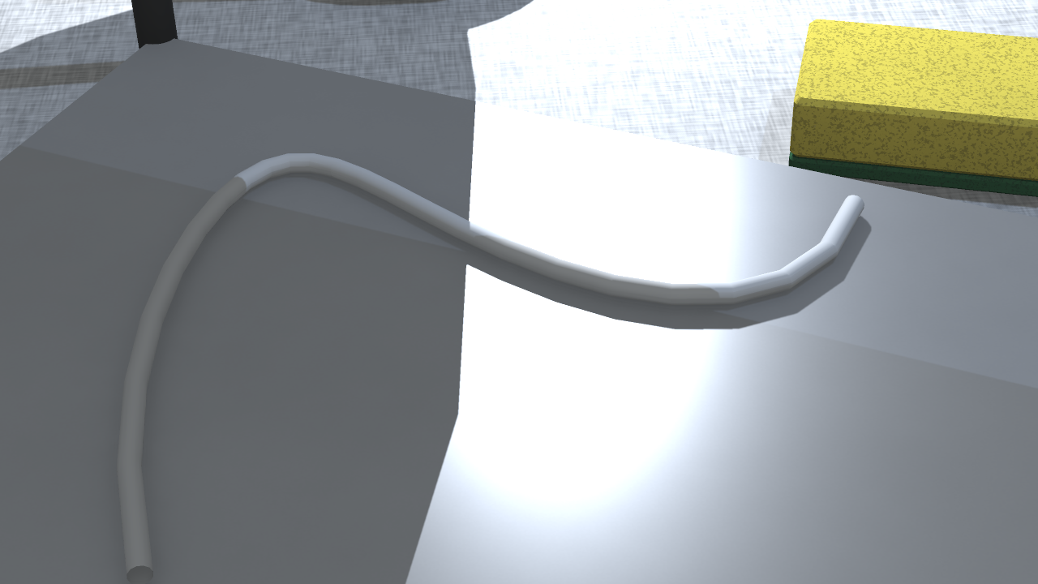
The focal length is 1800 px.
- Determine whether pixel column 777, row 346 is located at a distance greater than 41 cm from the camera.
- yes
- What's the depth of pixel column 408, row 190 in this frame?
- 60.5 cm
- Could you work out the distance between pixel column 1017, row 216 and pixel column 408, row 190?
- 20.3 cm
- Given pixel column 1017, row 216 and pixel column 163, row 538, return the one closer to the camera.
- pixel column 163, row 538
- Need depth of pixel column 23, row 375 from the camera.
- 53.8 cm
- For this image, determine the depth of pixel column 891, row 191.
- 61.0 cm
- distance from camera to pixel column 657, row 206?
- 60.5 cm
